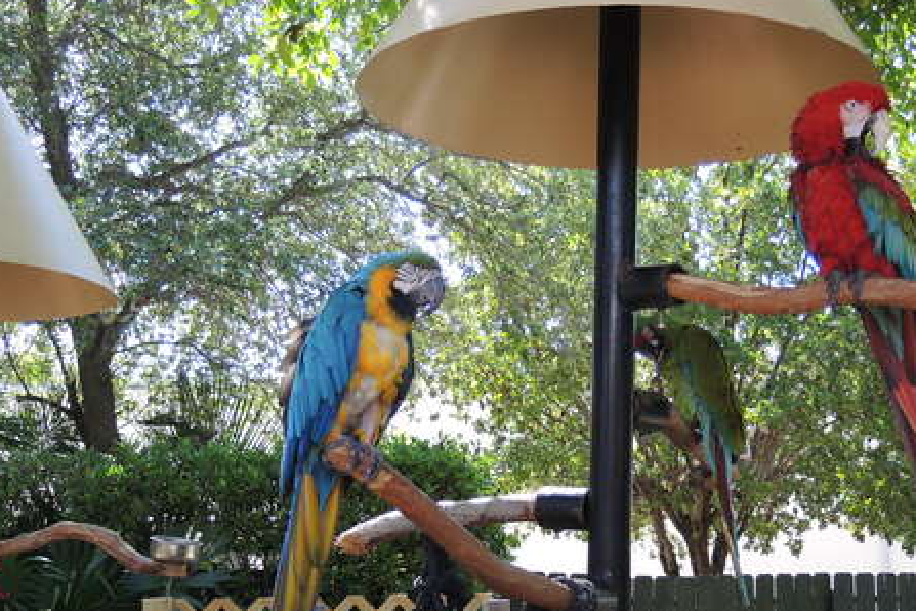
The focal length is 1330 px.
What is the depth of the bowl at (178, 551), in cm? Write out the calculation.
Edges: (149, 546), (199, 553)
Physical size ≈ 16.6 cm
Apparent size = √((199 − 149)² + (553 − 546)²) = 50 px
Distance from the camera = focal length × physical size / apparent size = 1330 × 16.6 / 50 = 441.6 cm
